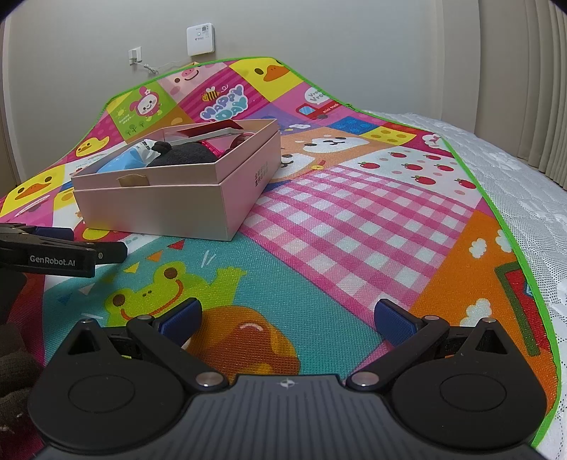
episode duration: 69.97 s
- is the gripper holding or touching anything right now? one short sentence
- The gripper jaws look open and empty, with nothing held between them.
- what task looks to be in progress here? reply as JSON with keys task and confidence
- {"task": "unclear, possibly putting items into or taking them out of a box", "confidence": "low"}
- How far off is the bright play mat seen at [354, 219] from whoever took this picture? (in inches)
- 9.1 in
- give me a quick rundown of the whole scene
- A colourful mat with cartoon animals, a pink gingham patch and green edging covers most of the view. A pale pink open box with assorted items inside sits at the back left, and a black gripper with blue-tipped fingers is in the foreground. Behind is a plain grey wall with white fittings, with a pale curtain at the right.
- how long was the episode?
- 69.97 s
